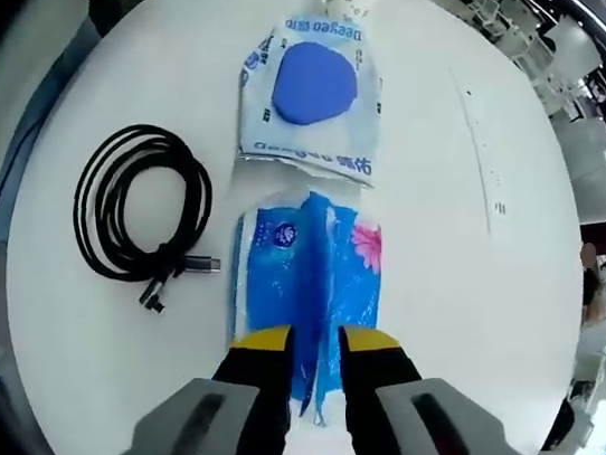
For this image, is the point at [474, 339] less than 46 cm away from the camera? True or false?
True.

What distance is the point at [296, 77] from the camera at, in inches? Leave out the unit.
7.4

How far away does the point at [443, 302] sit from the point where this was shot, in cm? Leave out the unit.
18.8

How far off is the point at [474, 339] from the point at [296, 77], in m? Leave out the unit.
0.326

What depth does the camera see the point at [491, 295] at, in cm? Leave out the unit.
20.3

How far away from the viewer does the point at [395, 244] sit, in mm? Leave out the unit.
188

